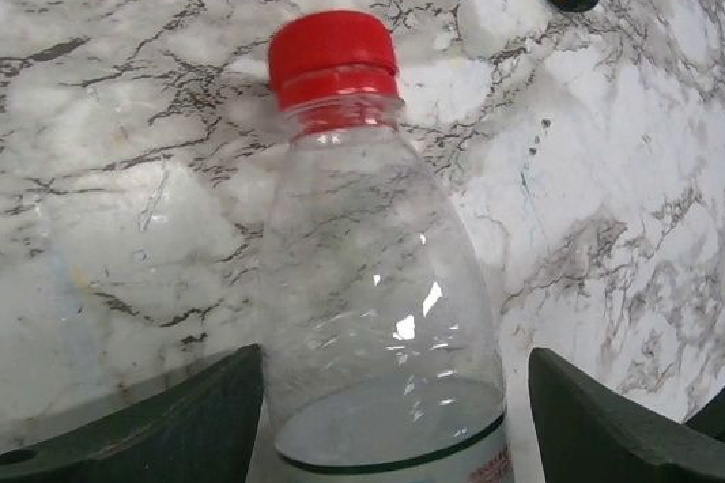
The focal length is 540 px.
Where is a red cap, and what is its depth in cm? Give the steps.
Position in the image: (350, 41)
Edges: (269, 64), (392, 49)
Size in pixels = sqrt((392 - 269)**2 + (64 - 49)**2) = 124 px
True size ~ 3.0 cm
Depth = focal length * true size / size in pixels = 540 * 3.0 / 124 = 13.1 cm
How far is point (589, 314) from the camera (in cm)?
29.4
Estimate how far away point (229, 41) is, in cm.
14.8
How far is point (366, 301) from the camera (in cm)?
12.5
